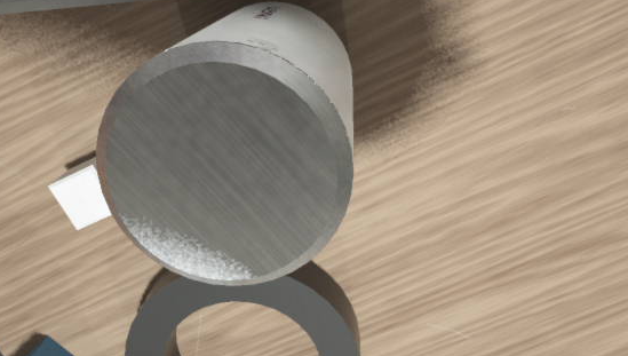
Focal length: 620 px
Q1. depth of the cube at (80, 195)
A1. It's 267 mm away.

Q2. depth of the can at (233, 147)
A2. It's 151 mm away.

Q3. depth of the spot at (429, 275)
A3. It's 298 mm away.

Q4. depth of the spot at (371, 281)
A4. It's 301 mm away.

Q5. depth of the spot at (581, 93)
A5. It's 263 mm away.

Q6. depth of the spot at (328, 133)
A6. It's 149 mm away.

